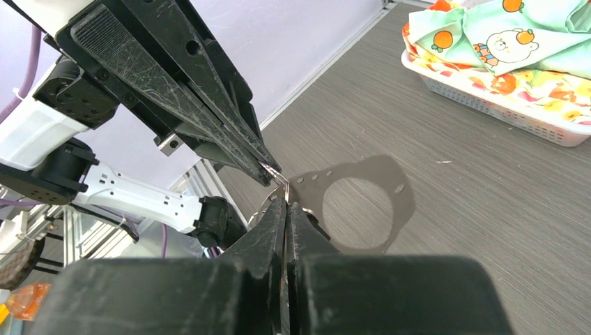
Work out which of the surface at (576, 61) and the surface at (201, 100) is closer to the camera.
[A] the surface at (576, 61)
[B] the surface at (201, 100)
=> [B] the surface at (201, 100)
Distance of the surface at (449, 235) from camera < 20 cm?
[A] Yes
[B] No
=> [B] No
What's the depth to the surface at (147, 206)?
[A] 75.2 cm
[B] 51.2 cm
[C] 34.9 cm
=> [B] 51.2 cm
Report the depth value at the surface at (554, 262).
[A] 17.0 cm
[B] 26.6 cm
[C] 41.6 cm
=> [C] 41.6 cm
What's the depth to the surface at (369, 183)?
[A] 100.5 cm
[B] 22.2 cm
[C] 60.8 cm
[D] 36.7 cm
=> [C] 60.8 cm
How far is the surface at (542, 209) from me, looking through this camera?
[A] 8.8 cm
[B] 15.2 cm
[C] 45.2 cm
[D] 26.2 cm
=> [C] 45.2 cm
